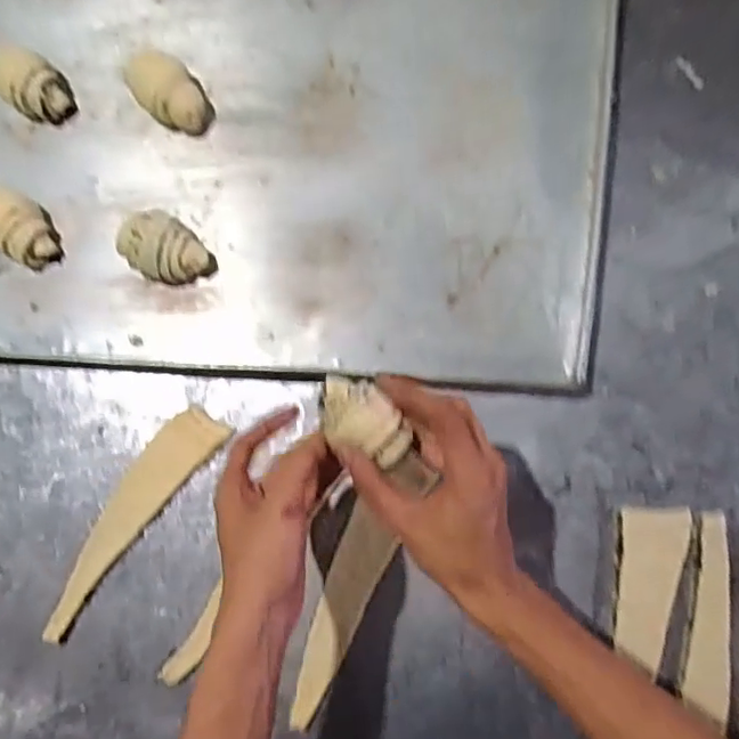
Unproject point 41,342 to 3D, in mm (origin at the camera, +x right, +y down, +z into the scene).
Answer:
(-289, -20, 567)

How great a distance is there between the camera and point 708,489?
53.8cm

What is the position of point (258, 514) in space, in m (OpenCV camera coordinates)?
(-0.068, 0.089, 0.383)

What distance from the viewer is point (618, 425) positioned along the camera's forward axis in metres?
0.549

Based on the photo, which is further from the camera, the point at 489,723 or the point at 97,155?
the point at 97,155

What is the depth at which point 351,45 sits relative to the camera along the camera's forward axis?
1.958ft

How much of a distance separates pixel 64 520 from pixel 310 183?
361 millimetres

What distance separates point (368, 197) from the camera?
1.897ft

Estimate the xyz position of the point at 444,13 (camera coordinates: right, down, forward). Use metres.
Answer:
(0.058, -0.287, 0.597)

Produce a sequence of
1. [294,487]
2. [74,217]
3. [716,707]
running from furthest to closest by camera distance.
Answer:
1. [74,217]
2. [716,707]
3. [294,487]

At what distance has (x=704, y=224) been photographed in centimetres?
57.2

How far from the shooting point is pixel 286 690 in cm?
51.8

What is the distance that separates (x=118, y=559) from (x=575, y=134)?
20.64 inches

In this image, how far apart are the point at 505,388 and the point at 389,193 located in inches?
7.48

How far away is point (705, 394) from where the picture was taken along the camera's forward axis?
1.800 feet

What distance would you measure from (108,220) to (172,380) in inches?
5.75

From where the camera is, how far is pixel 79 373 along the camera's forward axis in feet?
1.856

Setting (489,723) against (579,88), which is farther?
(579,88)

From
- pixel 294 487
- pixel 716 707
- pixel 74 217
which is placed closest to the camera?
pixel 294 487

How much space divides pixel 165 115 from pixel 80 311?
17.7cm

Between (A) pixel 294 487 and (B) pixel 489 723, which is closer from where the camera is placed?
(A) pixel 294 487

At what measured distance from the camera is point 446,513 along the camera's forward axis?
390mm

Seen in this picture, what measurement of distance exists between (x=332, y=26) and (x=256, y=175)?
139 millimetres
